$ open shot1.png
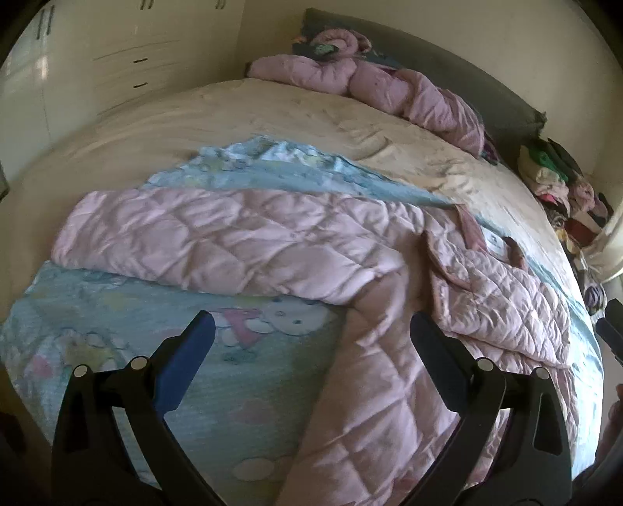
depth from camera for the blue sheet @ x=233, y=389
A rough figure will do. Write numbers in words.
one hundred seventy-four millimetres
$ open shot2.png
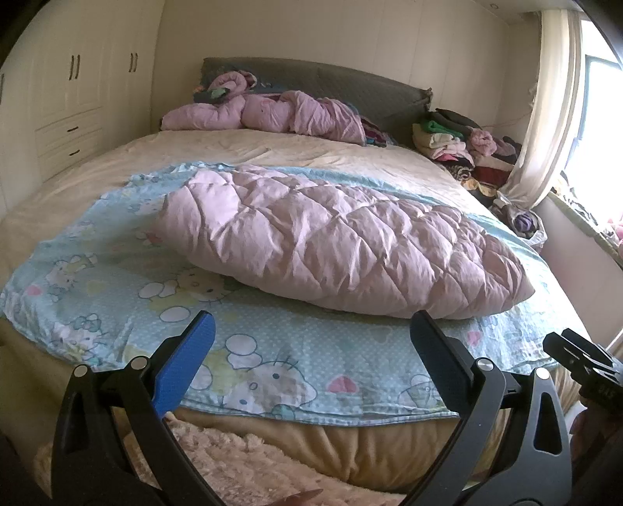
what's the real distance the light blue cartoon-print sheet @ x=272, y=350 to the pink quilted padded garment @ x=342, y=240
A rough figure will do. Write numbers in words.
one hundred thirty-nine millimetres
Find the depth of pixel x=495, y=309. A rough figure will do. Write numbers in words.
two hundred seventy-six millimetres
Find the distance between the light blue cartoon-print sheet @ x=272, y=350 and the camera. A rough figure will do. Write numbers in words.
two hundred thirty-four millimetres
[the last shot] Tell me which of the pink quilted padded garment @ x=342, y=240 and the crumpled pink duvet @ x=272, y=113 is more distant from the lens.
the crumpled pink duvet
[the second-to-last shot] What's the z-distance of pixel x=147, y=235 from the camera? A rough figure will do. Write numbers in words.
two hundred twenty-two millimetres
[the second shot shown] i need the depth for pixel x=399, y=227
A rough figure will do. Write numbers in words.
three hundred six millimetres
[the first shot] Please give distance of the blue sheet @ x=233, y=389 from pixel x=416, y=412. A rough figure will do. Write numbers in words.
one hundred sixty-three millimetres
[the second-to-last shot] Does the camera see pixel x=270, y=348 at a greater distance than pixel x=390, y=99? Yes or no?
no
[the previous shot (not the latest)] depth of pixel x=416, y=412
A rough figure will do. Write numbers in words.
one hundred sixty-two millimetres
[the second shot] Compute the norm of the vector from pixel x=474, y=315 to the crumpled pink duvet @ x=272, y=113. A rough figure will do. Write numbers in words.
one thousand four hundred fifty-two millimetres
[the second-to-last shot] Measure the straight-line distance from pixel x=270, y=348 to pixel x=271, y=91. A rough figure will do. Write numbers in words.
one thousand forty-six millimetres
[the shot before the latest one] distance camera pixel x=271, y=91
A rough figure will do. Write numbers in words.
eight hundred eighty-seven millimetres
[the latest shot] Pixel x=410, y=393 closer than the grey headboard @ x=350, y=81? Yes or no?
yes
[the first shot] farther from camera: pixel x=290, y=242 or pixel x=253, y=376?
pixel x=290, y=242
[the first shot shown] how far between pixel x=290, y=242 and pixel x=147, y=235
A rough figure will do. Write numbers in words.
one hundred sixty-three millimetres
